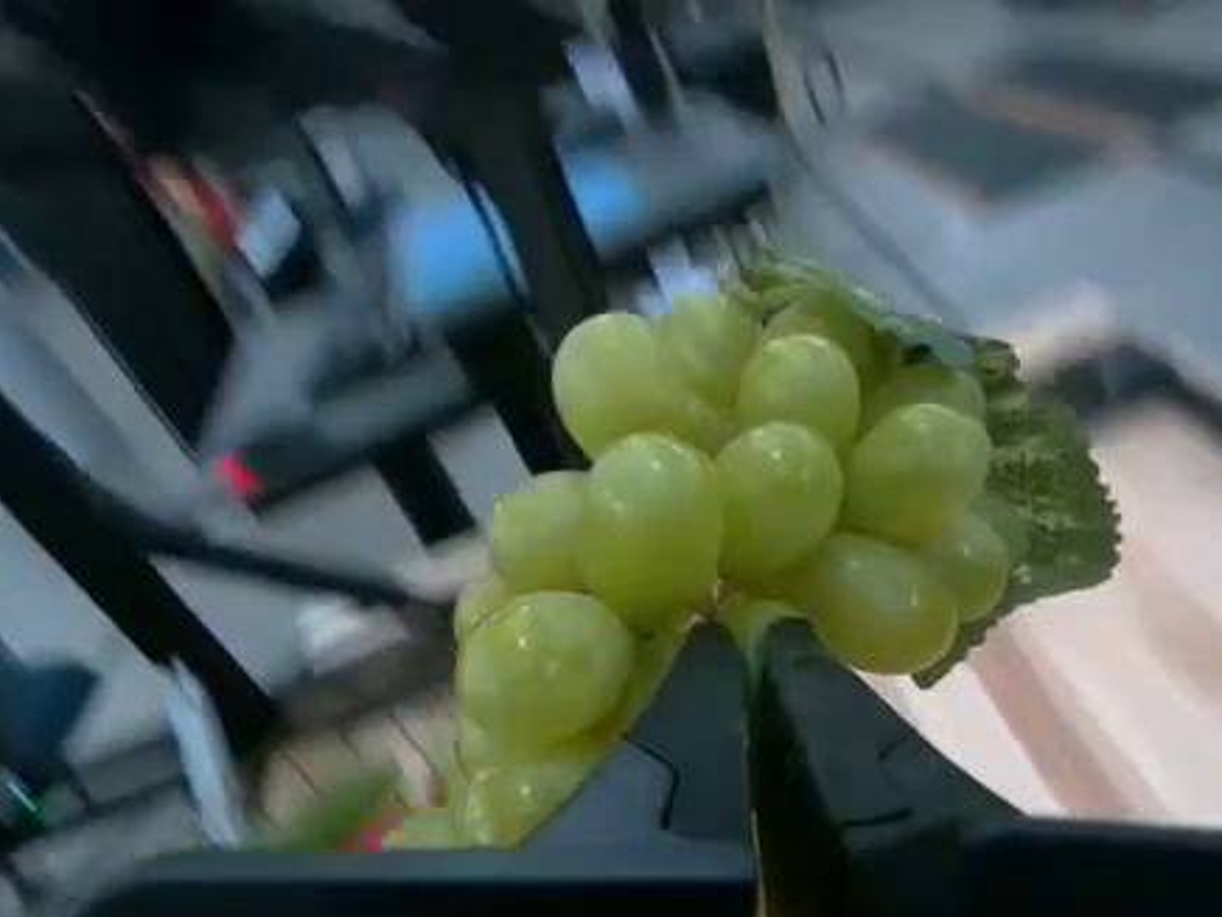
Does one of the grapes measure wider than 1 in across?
no
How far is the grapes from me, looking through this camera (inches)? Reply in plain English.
4.5 in from the camera.
